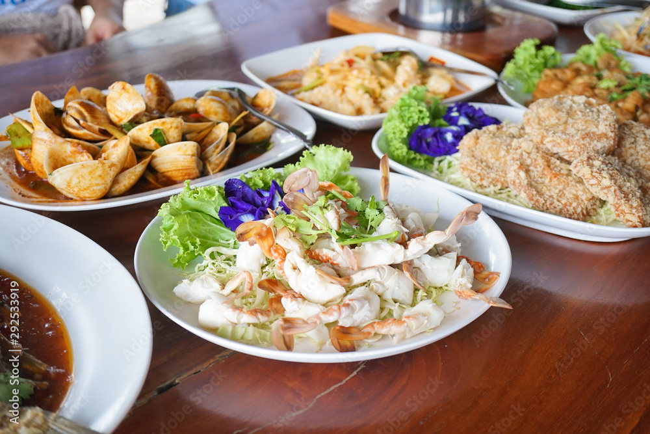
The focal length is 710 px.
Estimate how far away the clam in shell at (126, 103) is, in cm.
65.0
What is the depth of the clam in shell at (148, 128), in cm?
63.7
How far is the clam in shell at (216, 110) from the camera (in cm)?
69.2
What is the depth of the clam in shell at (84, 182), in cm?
58.6
